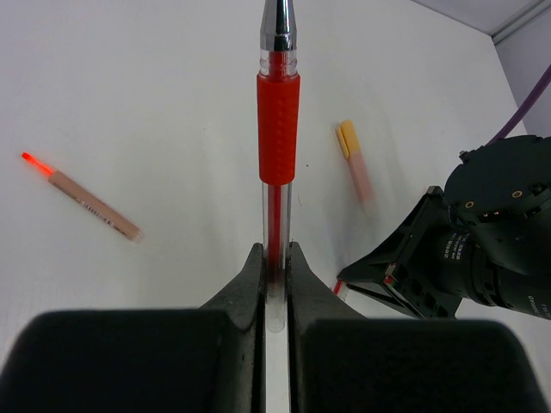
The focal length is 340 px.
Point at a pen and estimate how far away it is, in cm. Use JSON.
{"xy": [58, 178], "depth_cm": 25.6}
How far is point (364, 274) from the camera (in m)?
0.307
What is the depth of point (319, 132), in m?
0.406
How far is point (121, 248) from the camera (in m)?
0.267
